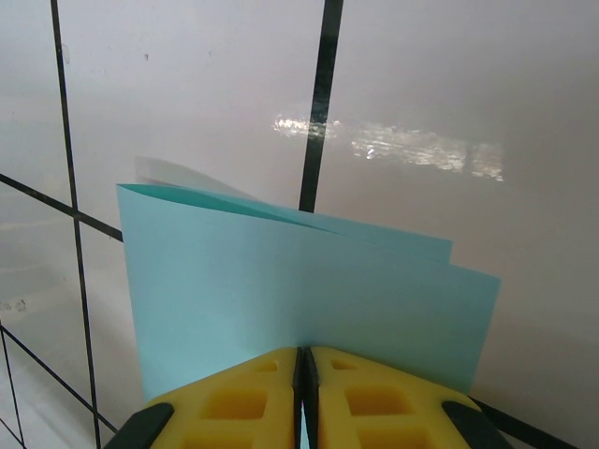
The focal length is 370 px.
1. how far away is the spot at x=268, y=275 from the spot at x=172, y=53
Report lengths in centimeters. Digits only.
6.1
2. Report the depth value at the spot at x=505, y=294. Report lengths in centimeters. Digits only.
6.4
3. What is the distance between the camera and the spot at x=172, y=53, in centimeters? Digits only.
9.3
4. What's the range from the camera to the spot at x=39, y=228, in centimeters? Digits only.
16.0
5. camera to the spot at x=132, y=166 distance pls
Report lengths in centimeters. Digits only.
11.3
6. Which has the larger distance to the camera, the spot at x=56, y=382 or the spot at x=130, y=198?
spot at x=56, y=382
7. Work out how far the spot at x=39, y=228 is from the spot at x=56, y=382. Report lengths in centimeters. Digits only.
8.9
